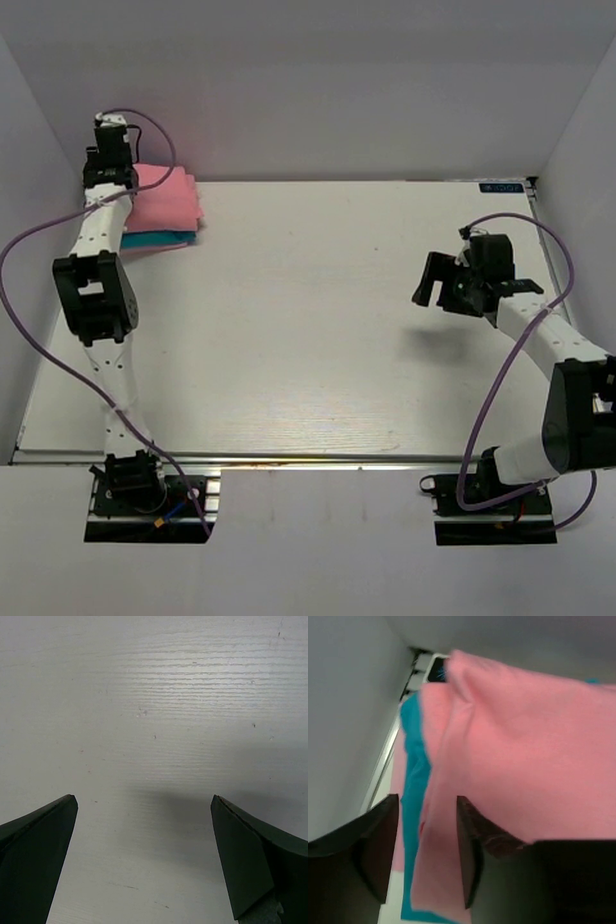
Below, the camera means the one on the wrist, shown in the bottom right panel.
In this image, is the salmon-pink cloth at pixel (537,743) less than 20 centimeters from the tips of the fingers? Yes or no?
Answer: yes
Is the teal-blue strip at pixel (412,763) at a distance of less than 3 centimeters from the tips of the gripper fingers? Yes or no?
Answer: no
